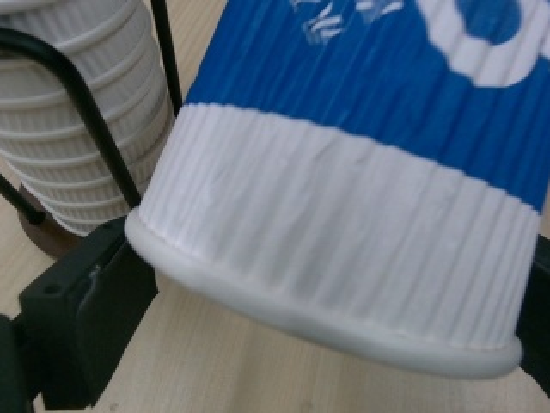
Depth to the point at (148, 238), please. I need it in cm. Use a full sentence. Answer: In camera coordinates, the point at (148, 238) has a depth of 6.3 cm.
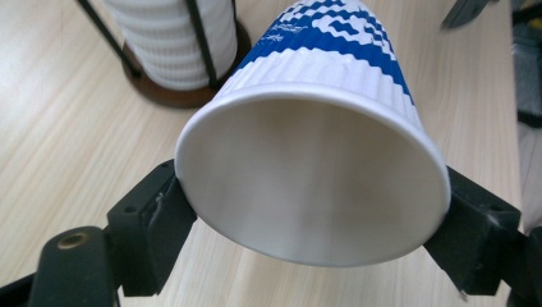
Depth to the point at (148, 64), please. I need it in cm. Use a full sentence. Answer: In camera coordinates, the point at (148, 64) has a depth of 19.7 cm.
